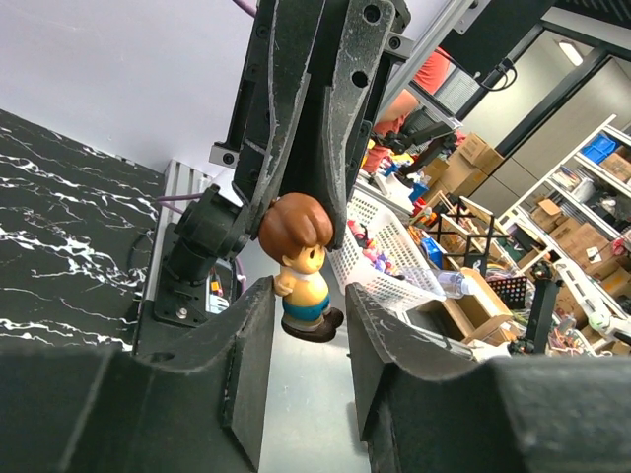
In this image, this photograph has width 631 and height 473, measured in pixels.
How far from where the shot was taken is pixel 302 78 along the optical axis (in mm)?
158

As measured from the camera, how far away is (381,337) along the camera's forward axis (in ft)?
0.298

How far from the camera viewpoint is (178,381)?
0.044 m

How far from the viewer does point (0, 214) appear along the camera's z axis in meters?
0.464

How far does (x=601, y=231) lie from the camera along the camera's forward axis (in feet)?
10.627

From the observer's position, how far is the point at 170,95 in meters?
0.694

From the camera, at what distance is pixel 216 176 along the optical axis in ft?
2.639

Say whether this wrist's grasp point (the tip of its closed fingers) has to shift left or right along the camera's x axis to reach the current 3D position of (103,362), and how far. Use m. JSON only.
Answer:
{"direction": "left", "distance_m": 0.017}

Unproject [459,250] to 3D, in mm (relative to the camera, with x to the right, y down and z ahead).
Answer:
(1132, 84, 3035)

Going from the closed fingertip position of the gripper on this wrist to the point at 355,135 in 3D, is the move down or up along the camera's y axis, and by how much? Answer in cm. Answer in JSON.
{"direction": "up", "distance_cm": 7.2}

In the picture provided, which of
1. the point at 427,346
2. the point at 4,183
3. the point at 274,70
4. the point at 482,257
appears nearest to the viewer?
the point at 427,346

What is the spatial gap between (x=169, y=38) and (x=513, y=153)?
4190 mm

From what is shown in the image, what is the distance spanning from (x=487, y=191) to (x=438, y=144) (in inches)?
118.17

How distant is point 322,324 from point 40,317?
0.402 meters

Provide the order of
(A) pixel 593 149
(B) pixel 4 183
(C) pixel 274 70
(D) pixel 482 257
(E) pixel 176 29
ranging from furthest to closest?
(A) pixel 593 149
(D) pixel 482 257
(E) pixel 176 29
(B) pixel 4 183
(C) pixel 274 70

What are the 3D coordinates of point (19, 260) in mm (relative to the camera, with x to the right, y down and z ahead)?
(-341, 24, 436)

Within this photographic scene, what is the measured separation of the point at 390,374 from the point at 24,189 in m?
0.604

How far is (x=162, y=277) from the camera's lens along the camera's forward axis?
53.4 centimetres

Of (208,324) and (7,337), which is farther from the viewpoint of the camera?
(7,337)

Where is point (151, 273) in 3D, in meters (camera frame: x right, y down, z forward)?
(-0.232, 0.047, 0.537)

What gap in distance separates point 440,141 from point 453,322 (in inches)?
66.60

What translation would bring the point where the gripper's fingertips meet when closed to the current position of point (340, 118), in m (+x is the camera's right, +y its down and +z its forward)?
(0.011, -0.067, 0.001)

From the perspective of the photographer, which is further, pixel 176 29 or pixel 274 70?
pixel 176 29

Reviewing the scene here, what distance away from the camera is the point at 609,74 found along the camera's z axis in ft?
11.786

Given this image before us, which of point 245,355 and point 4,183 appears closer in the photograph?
point 245,355

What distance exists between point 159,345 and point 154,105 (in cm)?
45.2

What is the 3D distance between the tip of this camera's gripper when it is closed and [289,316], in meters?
0.016
